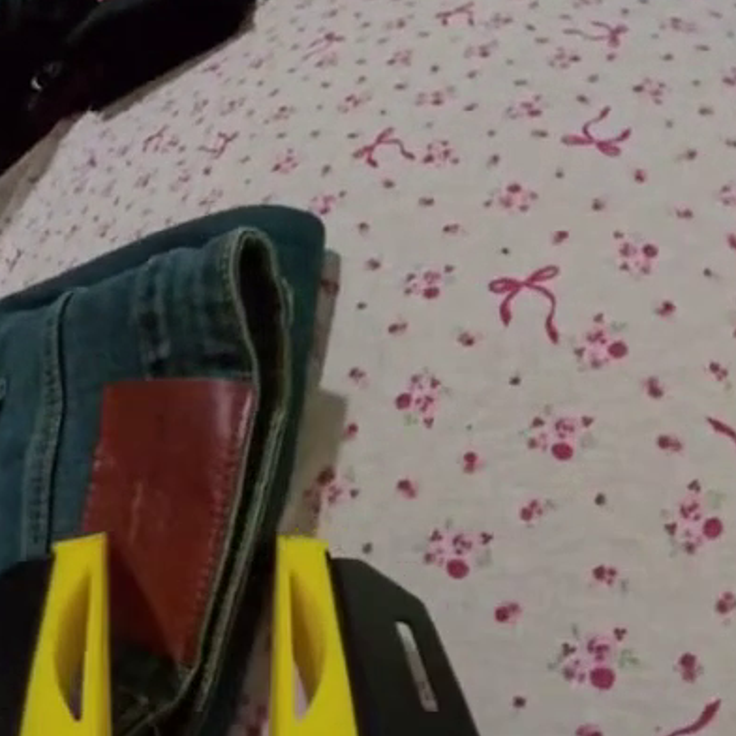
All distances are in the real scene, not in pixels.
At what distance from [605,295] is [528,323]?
1.51 inches

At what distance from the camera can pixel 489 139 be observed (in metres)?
0.314

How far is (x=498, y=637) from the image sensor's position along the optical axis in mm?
179

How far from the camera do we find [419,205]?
0.306m

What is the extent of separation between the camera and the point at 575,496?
0.199m

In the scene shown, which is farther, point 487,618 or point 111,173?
point 111,173

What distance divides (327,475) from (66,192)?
51.5 centimetres

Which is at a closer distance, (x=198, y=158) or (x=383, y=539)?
(x=383, y=539)

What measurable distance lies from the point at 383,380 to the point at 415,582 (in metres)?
0.095

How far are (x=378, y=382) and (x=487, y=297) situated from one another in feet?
0.216

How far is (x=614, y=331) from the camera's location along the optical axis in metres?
0.229

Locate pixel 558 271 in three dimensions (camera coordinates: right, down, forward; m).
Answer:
(0.090, -0.048, 0.253)

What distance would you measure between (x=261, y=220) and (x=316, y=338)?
0.069m

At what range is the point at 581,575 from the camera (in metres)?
0.183

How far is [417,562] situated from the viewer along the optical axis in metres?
0.205

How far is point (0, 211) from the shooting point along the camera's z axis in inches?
25.37

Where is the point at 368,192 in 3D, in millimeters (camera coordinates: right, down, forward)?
(5, -106, 327)

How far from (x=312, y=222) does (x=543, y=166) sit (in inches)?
5.12

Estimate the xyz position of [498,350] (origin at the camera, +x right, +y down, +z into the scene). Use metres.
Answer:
(0.058, -0.010, 0.243)

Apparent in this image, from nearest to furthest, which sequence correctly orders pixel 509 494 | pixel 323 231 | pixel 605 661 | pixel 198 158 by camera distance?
pixel 605 661
pixel 509 494
pixel 323 231
pixel 198 158

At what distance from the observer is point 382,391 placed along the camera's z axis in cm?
25.3

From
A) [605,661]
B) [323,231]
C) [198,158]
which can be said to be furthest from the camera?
[198,158]

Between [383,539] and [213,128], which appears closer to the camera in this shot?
[383,539]
